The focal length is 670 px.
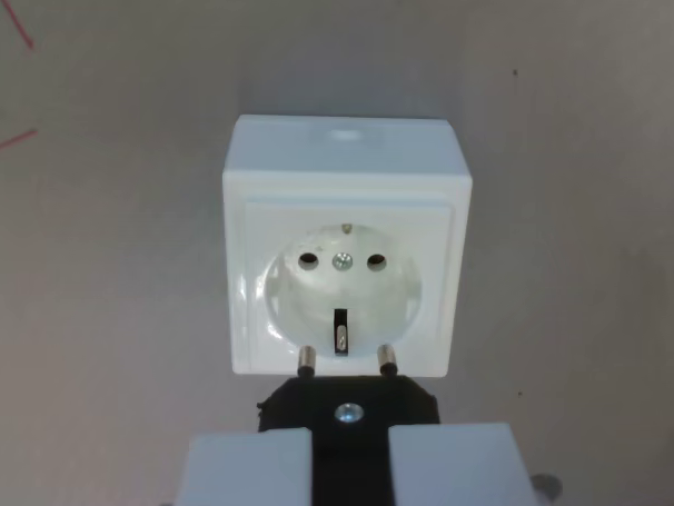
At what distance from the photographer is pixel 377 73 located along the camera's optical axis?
0.20 metres

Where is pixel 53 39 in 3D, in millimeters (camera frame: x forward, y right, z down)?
(192, -79, -60)

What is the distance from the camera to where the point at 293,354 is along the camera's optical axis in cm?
17.9

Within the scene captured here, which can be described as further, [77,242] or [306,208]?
[77,242]

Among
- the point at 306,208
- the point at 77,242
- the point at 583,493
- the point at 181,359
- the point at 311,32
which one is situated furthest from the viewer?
the point at 583,493

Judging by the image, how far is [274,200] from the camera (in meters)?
0.16

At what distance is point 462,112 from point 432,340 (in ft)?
0.23

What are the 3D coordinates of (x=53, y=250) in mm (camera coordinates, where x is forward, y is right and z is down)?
(220, -92, -1)

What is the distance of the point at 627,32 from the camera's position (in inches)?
7.63

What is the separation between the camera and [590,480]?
0.27 metres

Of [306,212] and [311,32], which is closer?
[306,212]

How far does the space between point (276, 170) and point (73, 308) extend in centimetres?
10.9

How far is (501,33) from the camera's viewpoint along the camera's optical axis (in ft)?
0.63

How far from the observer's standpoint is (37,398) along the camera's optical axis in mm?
247

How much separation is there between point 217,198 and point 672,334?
16.5cm

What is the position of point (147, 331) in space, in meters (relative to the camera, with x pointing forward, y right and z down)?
(0.235, -0.066, 0.028)

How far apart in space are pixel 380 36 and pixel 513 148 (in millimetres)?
53

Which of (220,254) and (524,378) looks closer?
(220,254)

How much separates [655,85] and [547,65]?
0.03 m

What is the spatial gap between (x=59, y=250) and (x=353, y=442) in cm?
15.0

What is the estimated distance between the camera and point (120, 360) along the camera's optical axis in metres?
0.24

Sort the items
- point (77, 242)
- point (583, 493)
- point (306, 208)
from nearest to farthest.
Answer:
point (306, 208) → point (77, 242) → point (583, 493)

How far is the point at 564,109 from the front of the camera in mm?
203
